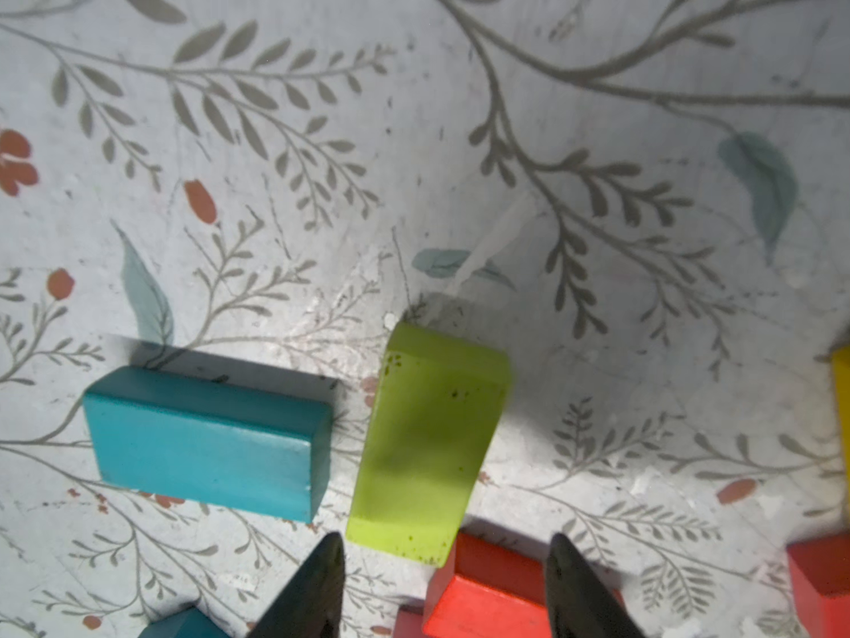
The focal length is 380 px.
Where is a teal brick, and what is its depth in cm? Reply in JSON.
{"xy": [190, 438], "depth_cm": 9.9}
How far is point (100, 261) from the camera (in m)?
0.098
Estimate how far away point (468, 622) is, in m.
0.119
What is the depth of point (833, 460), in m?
0.103
